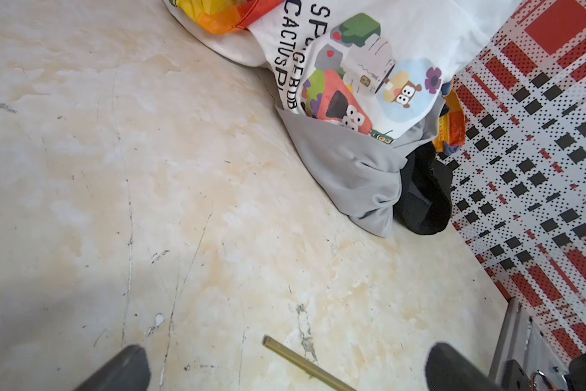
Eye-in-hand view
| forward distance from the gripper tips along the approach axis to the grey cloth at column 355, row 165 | 11.5 in |
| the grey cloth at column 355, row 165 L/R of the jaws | right |
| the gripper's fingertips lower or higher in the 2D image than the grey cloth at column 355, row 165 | lower |
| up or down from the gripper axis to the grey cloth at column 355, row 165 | down |
